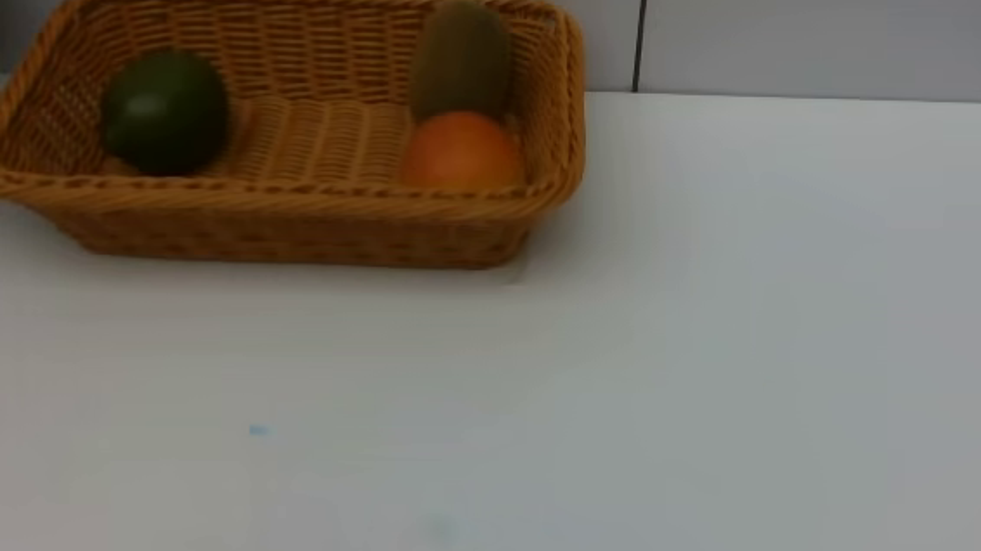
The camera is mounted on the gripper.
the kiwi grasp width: 56 mm
